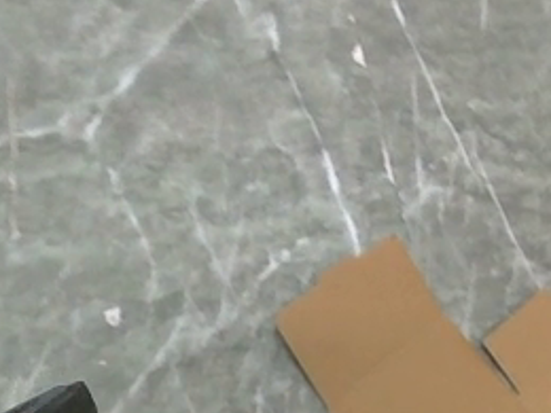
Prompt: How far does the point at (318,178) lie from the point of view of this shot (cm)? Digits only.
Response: 51.7

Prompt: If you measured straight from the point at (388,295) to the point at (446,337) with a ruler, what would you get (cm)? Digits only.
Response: 4.3

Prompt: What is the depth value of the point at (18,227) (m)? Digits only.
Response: 0.455

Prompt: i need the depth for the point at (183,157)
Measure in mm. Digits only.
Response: 502

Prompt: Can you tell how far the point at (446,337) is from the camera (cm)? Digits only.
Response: 47.9

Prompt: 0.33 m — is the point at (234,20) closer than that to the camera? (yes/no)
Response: no

